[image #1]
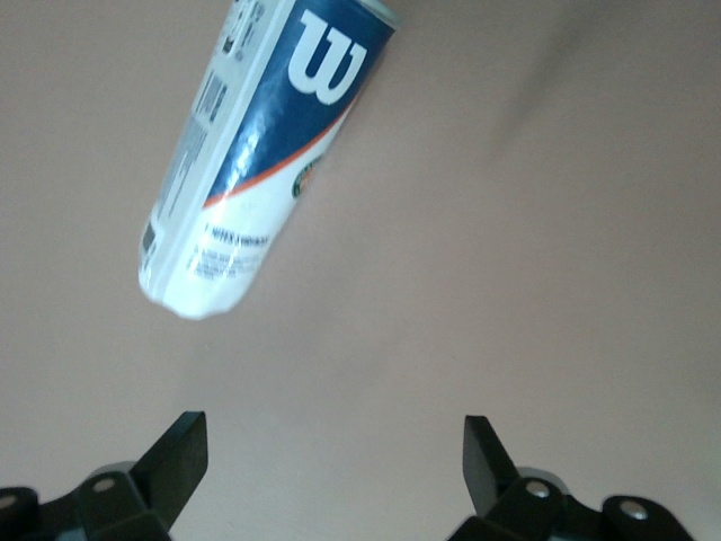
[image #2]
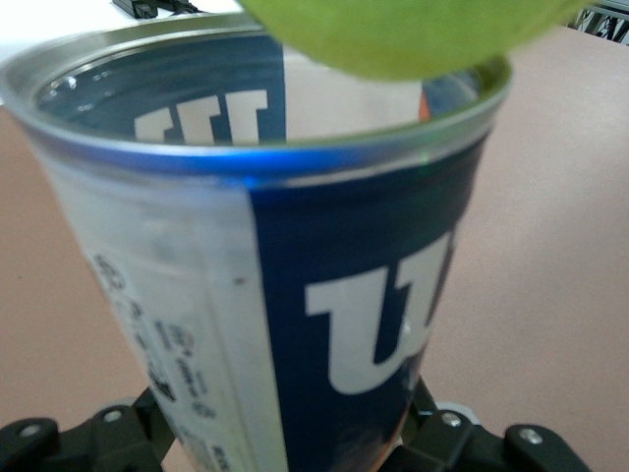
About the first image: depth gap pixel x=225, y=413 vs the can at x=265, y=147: 209 mm
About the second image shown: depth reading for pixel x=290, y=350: 76 mm
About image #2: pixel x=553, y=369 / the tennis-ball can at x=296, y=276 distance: 264 mm
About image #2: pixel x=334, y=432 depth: 91 mm
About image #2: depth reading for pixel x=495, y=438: 108 mm
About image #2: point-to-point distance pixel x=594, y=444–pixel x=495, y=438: 176 mm
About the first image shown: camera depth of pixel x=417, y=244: 322 mm
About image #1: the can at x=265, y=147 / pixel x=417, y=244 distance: 145 mm
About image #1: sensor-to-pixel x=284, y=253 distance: 329 mm
